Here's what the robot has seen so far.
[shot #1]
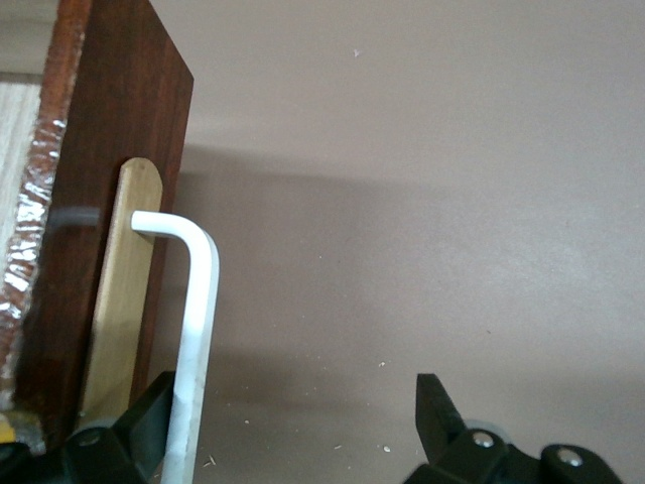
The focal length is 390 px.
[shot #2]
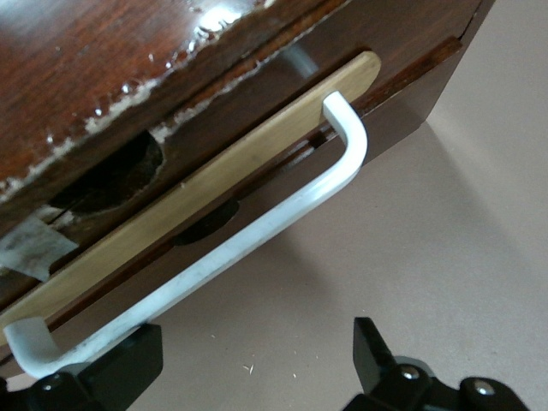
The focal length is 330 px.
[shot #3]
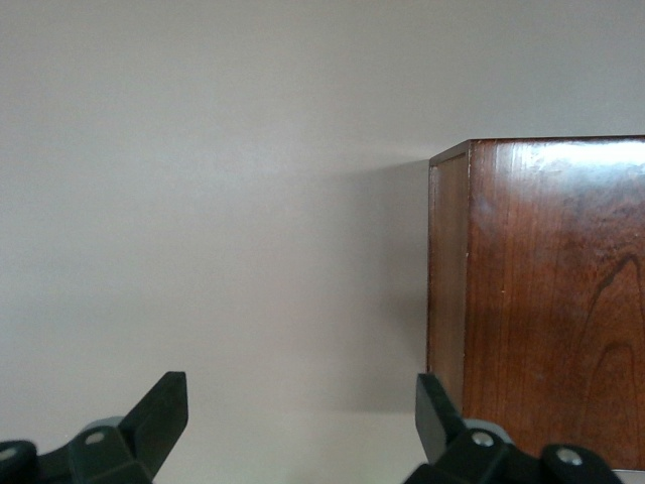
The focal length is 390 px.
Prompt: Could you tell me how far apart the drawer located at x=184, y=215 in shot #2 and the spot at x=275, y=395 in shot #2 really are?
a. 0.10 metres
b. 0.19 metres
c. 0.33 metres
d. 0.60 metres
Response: b

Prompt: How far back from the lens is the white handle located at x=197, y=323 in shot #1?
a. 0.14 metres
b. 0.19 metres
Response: a

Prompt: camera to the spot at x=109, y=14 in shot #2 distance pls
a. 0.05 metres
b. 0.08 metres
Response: b

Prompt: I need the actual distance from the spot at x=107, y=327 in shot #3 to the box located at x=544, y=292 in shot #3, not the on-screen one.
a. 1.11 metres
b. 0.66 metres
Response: b

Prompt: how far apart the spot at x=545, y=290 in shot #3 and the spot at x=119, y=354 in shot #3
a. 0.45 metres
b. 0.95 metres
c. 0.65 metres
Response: c

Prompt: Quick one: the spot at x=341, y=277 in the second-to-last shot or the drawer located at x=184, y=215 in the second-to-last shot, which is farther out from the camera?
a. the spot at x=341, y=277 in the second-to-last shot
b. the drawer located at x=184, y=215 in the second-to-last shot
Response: a

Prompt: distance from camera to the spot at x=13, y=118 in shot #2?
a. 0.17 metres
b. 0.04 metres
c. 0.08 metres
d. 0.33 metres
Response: c

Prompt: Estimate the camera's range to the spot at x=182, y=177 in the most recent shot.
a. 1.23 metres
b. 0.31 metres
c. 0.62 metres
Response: c

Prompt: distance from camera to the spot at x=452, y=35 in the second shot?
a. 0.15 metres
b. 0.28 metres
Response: a

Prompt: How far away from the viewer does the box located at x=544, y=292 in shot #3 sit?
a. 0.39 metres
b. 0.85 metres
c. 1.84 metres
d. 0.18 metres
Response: a

